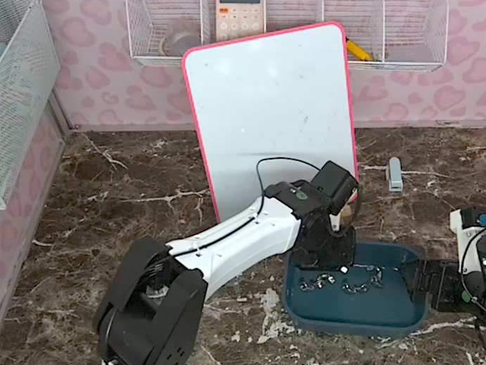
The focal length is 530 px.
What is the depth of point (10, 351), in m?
0.90
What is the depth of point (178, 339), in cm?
51.7
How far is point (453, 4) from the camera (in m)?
1.04
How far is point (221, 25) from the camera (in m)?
0.97
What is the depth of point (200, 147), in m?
0.91
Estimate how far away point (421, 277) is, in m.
0.72
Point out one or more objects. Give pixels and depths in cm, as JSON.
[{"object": "white mesh side basket", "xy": [2, 62], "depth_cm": 79.3}, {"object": "metal bowl in basket", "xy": [178, 42], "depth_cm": 94.8}, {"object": "pink calculator", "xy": [239, 10], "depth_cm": 96.2}]
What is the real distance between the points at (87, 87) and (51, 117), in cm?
11.3
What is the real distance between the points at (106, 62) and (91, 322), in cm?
54.4
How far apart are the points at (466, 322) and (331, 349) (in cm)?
24.6
